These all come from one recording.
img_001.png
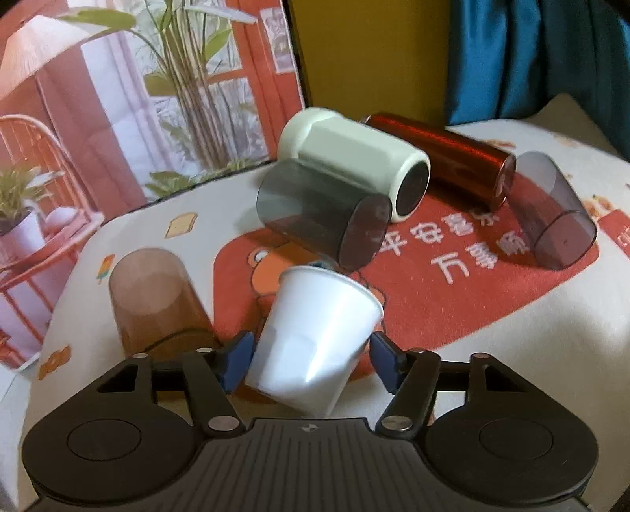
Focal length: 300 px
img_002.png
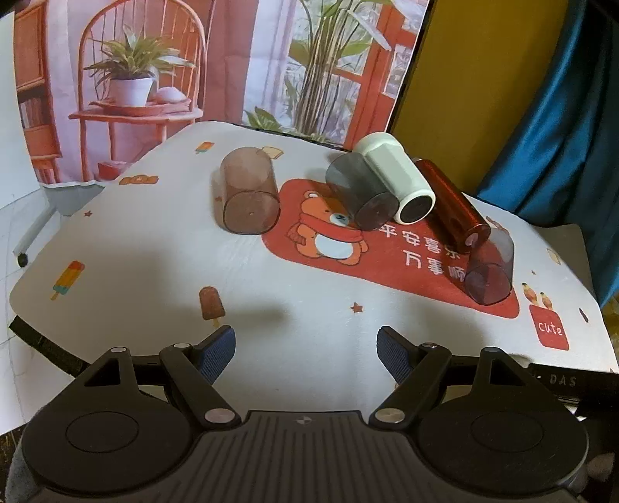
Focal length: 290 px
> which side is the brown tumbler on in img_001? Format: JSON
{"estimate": "right"}
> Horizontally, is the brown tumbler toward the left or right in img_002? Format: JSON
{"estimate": "right"}
